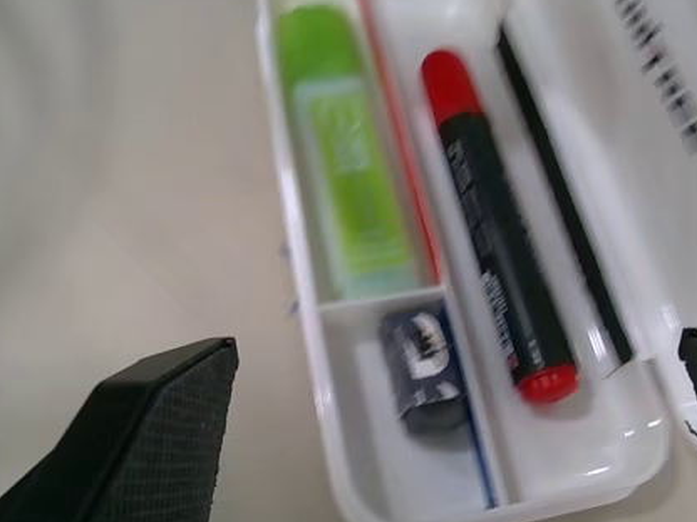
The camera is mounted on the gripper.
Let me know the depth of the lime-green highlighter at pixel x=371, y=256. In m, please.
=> approximately 0.185 m
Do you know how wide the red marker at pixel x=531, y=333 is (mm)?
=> approximately 15 mm
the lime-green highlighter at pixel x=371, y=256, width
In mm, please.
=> approximately 24 mm
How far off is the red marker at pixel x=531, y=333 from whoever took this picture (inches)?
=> approximately 6.9 in
